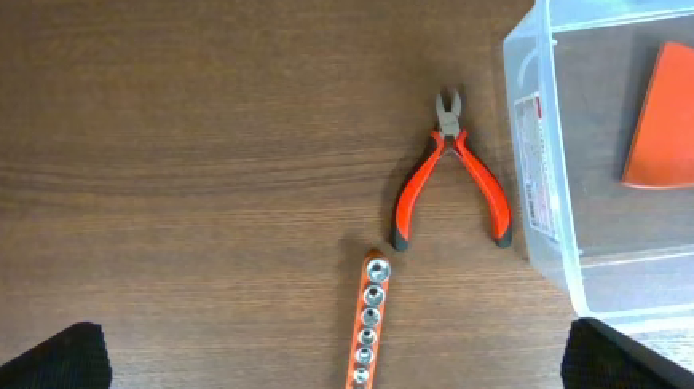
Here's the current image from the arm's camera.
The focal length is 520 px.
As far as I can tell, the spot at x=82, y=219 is 35.8 centimetres from the camera.
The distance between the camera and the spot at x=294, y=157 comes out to 35.6 centimetres.
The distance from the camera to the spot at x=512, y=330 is 36.2 centimetres.
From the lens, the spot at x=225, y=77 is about 35.3 centimetres away.
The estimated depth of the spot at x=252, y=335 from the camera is 36.3 centimetres.
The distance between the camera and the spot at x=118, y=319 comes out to 36.2 centimetres.
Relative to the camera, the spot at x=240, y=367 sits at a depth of 36.4 centimetres.
